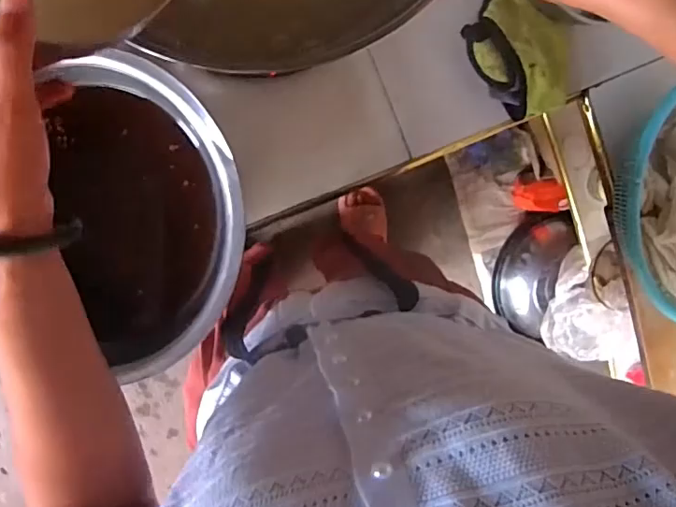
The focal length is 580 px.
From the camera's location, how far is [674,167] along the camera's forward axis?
57.1 centimetres

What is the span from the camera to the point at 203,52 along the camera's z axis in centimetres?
44.3

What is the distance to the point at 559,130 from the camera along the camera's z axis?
104.8cm

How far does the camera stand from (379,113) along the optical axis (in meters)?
0.584

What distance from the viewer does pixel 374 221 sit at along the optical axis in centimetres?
142.7

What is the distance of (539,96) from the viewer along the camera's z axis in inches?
22.26

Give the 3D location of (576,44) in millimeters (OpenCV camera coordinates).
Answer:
(270, -226, 574)

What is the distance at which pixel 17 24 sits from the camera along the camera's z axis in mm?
204

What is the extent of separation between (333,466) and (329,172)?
1.239ft

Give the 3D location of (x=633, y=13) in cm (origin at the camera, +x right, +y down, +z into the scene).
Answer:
(14.9, -11.5, 24.1)

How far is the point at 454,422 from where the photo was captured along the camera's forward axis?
248 millimetres

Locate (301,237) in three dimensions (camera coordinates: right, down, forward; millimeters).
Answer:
(-88, -39, 1401)

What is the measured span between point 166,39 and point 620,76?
51.4 cm

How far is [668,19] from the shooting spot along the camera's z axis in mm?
232
